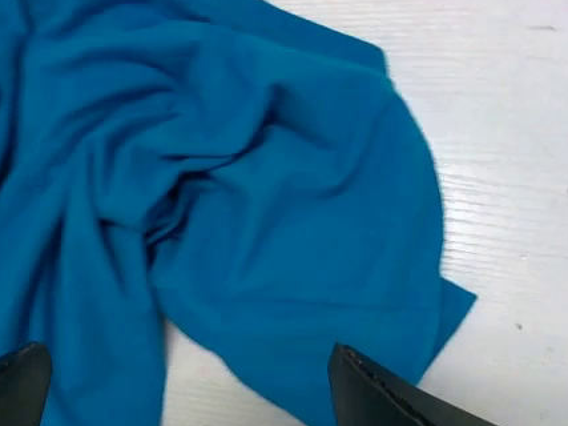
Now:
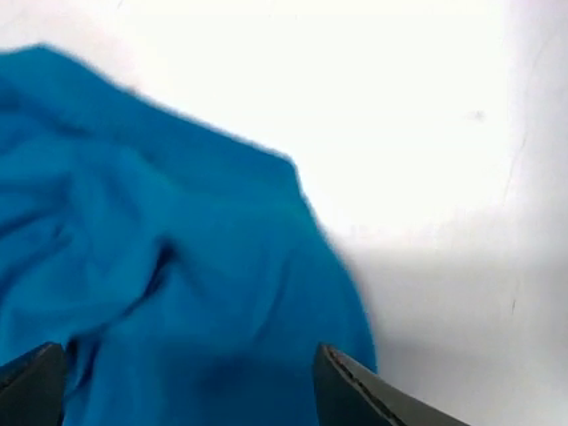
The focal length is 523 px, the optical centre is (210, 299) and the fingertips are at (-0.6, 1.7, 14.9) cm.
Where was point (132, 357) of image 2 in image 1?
[229, 201]
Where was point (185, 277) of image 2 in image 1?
[286, 134]
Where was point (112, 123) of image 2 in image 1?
[233, 14]
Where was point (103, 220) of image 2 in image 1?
[219, 84]
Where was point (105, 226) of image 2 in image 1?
[220, 92]
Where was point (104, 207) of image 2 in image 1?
[221, 74]
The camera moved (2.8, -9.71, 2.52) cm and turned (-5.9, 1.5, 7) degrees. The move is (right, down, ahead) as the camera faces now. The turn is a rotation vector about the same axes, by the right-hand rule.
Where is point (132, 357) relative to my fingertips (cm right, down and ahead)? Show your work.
Same point in image 1: (229, 201)
Lens distortion: small
Without the rotation = (229, 201) rotated by (5.9, -1.5, -7) degrees = (200, 143)
Parallax in y = 143 - 357 = -214 px
Pixels from centre = 143 - 299 = -156 px
Depth = (focal length · move down - pixels from centre · move ahead) / parallax = (523 · (-9.71) - (-156) · 2.52) / (-214) = (-5078.33 - (-393.12)) / (-214) = -4685.21 / (-214) = 21.9 cm
Right of the camera = (x - centre x) · depth / focal length = (132 - 210) · 21.9 / 523 = -3.3 cm
Down from the camera = (y - centre y) · depth / focal length = (357 - 299) · 21.9 / 523 = 2.4 cm
Offset = (right, down, depth) - fingertips = (-3.3, 2.4, 21.9) - (-0.6, 1.7, 14.9) = (-2.7, 0.7, 7.0) cm
Would the fingertips close on that exact spot? no
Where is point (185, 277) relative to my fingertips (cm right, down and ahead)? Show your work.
Same point in image 1: (286, 134)
Lens distortion: small
Without the rotation = (286, 134) rotated by (5.9, -1.5, -7) degrees = (250, 66)
Parallax in y = 66 - 277 = -211 px
Pixels from centre = 66 - 299 = -233 px
Depth = (focal length · move down - pixels from centre · move ahead) / parallax = (523 · (-9.71) - (-233) · 2.52) / (-211) = (-5078.33 - (-587.16)) / (-211) = -4491.17 / (-211) = 21.3 cm
Right of the camera = (x - centre x) · depth / focal length = (185 - 210) · 21.3 / 523 = -1.0 cm
Down from the camera = (y - centre y) · depth / focal length = (277 - 299) · 21.3 / 523 = -0.9 cm
Offset = (right, down, depth) - fingertips = (-1.0, -0.9, 21.3) - (-0.6, 1.7, 14.9) = (-0.4, -2.6, 6.4) cm
Would the fingertips close on that exact spot? no
